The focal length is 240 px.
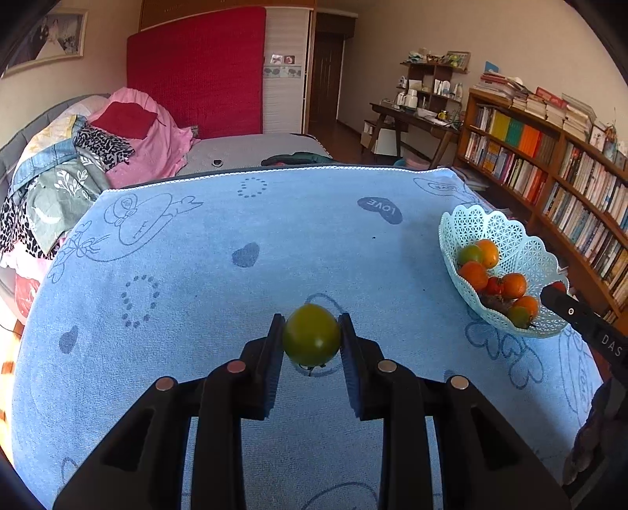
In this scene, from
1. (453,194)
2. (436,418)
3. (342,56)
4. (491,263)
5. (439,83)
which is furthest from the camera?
(342,56)

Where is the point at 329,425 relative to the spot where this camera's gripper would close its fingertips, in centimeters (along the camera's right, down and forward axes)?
(1.3, 8.7, 1.6)

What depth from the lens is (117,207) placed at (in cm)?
31.2

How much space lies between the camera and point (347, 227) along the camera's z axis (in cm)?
31.6

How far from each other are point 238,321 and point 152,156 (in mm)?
1347

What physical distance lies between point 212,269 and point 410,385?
0.225m

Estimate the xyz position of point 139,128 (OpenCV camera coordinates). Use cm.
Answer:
(-111.4, -84.6, 109.1)

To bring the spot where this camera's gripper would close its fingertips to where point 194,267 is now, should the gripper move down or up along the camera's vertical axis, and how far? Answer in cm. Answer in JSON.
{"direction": "up", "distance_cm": 2.6}

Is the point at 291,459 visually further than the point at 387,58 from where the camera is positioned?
No

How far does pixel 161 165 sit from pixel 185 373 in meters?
1.397

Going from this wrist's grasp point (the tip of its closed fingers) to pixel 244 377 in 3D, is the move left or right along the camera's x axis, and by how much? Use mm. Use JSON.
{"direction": "left", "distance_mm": 22}

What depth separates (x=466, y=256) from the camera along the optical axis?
0.253 metres

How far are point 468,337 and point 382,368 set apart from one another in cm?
19.3

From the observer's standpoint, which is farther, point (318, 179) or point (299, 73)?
point (299, 73)

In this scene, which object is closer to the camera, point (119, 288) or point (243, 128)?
point (119, 288)

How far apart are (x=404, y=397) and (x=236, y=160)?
1578 millimetres

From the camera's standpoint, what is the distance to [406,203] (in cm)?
37.8

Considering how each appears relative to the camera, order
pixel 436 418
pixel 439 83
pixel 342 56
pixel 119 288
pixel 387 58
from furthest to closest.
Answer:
1. pixel 342 56
2. pixel 387 58
3. pixel 439 83
4. pixel 119 288
5. pixel 436 418

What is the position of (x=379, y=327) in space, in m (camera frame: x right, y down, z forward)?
(0.063, 0.064, 0.212)

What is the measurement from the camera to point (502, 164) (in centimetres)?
112.6

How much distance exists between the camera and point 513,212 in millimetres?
1206

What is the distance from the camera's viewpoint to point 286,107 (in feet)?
9.024

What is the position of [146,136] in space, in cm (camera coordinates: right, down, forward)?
(-104.5, -77.3, 111.6)

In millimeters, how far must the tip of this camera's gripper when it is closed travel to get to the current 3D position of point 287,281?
116

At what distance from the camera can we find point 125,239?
25.5 cm

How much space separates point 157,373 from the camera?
6.04 inches

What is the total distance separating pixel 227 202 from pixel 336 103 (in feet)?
18.003
